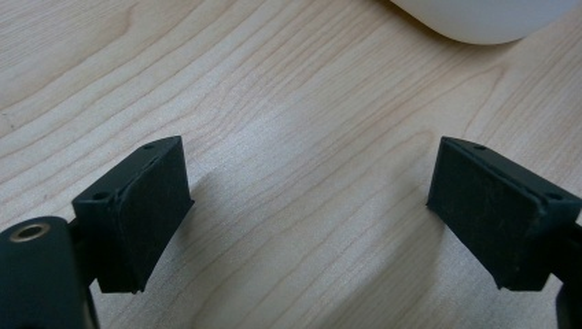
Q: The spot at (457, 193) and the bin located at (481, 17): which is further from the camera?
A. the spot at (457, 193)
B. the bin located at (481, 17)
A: B
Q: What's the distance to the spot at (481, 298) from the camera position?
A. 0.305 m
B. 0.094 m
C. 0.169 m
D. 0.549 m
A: B
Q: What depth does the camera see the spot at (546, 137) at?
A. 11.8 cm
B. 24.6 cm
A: A
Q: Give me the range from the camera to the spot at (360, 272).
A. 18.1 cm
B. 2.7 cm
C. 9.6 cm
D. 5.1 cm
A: C
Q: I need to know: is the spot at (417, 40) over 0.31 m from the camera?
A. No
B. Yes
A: A
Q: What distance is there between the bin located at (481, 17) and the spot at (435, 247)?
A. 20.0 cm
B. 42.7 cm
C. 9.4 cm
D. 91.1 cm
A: C
